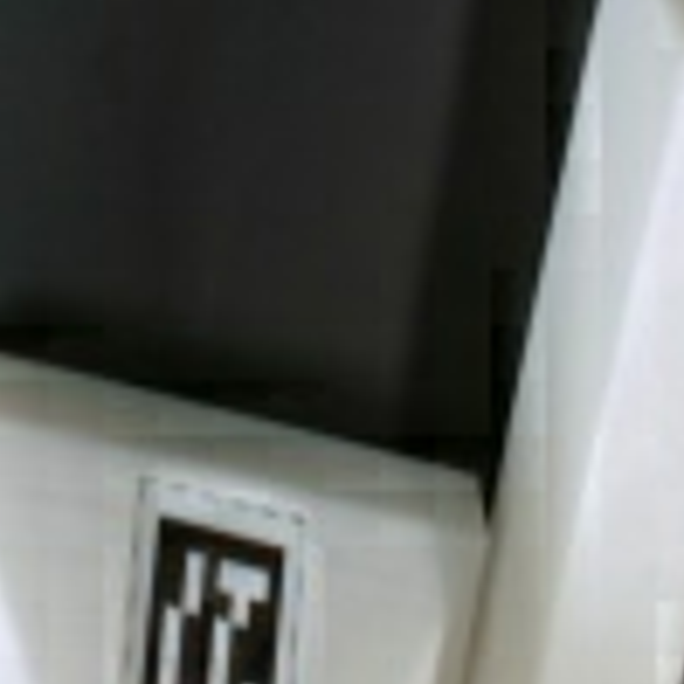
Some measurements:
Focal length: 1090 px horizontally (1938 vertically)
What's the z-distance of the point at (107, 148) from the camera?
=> 161mm
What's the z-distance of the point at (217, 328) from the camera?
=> 172mm
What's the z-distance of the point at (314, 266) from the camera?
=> 169mm
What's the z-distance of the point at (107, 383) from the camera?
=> 173mm
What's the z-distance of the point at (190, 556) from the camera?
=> 169mm
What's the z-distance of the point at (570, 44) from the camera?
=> 161mm
